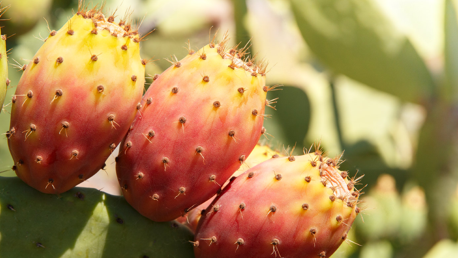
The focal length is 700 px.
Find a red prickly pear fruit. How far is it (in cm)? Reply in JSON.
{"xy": [76, 100], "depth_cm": 28.4}
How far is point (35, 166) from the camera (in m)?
0.292
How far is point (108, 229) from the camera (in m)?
0.308
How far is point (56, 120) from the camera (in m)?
0.285
